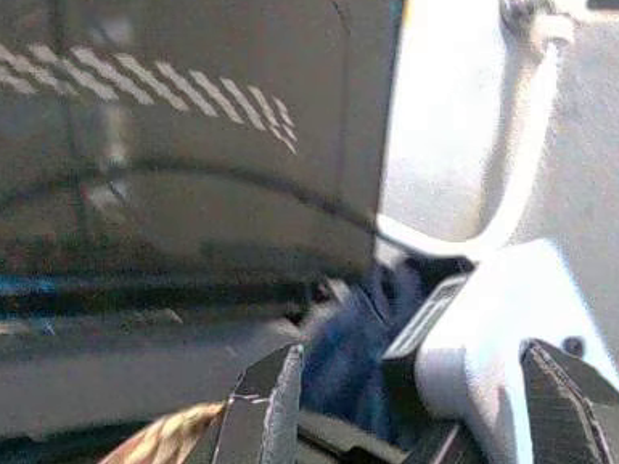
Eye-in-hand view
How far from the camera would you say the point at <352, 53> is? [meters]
approx. 0.489 meters
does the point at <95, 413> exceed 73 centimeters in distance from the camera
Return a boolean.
false
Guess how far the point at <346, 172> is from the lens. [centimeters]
approx. 51.2 centimeters
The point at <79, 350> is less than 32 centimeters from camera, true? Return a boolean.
false
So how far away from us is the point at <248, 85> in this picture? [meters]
approx. 0.457 meters
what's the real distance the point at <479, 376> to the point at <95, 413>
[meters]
approx. 0.376 meters
